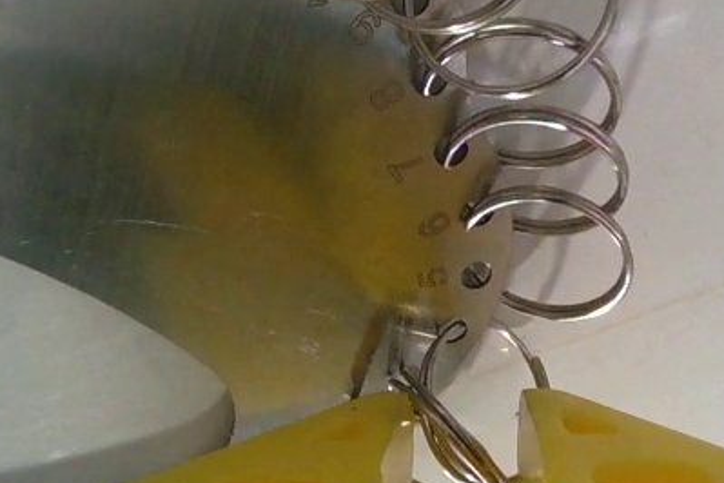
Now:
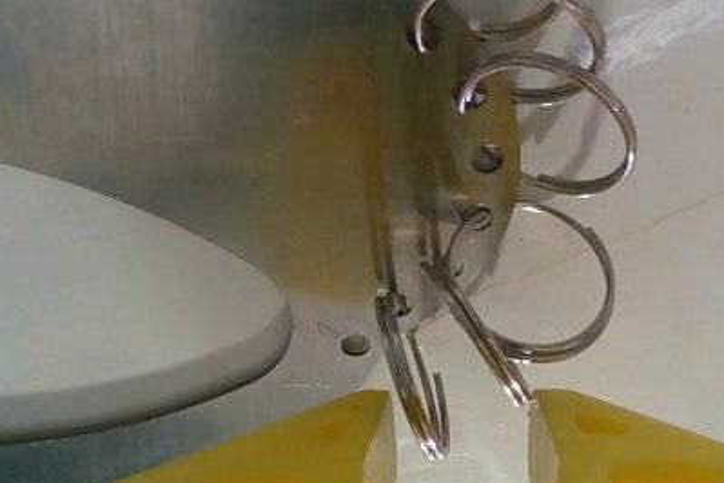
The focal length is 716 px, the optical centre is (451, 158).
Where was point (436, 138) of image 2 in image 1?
[436, 249]
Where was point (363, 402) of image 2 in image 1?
on the gripper
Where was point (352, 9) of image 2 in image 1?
[391, 116]
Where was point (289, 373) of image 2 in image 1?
hidden
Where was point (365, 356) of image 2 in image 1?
hidden
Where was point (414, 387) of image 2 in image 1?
out of view
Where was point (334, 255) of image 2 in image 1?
[304, 357]
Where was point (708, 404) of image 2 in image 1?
out of view
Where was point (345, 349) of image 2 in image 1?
hidden
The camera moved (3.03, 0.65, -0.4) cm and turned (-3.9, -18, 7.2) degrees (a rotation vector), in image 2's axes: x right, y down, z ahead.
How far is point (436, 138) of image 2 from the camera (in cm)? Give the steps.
Same point in image 1: (436, 249)
Lens distortion: small
With the camera's turn undone = (436, 249) rotated by (3.9, 18, -7.2) degrees = (675, 189)
Disparity in x = 675 - 436 = 239 px
Pixels from centre = 675 - 451 = 224 px
Depth = (focal length * move right - pixels from centre * move ahead) / disparity = (716 * 3.03 - 224 * (-0.4)) / 239 = (2169.48 - (-89.6)) / 239 = 2259.08 / 239 = 9.5 cm
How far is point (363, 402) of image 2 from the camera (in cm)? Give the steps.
Same point in image 1: it moves with the camera, so can't triangulate
Estimated depth ≈ 8.5 cm
